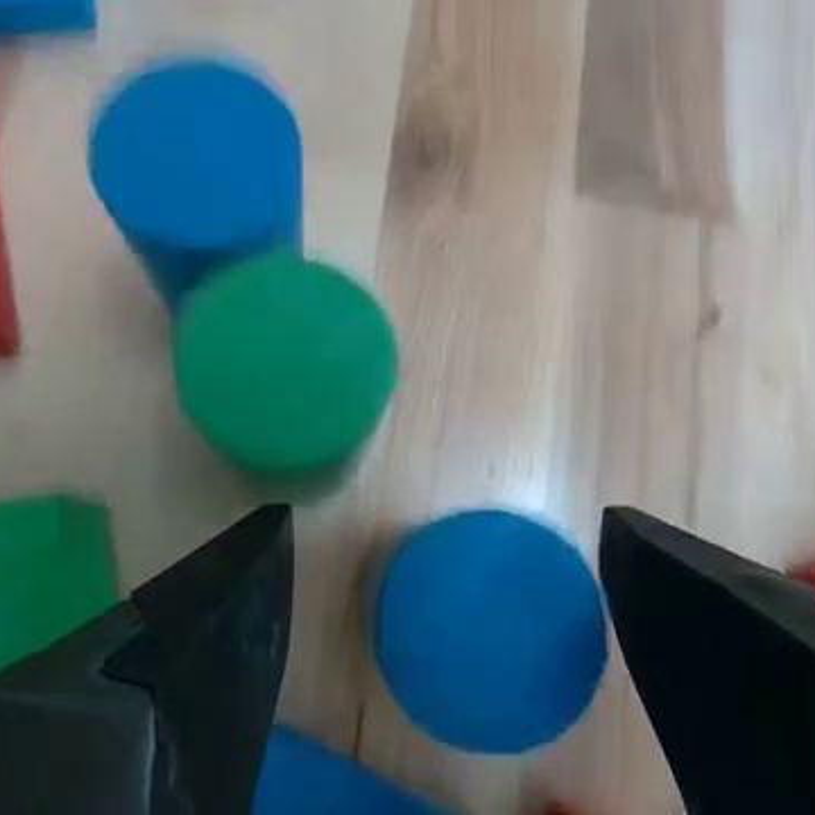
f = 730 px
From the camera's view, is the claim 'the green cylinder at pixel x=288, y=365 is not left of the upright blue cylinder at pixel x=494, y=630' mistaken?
Yes
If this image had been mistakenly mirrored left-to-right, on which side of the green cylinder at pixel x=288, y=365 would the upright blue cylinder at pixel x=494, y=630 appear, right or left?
Left
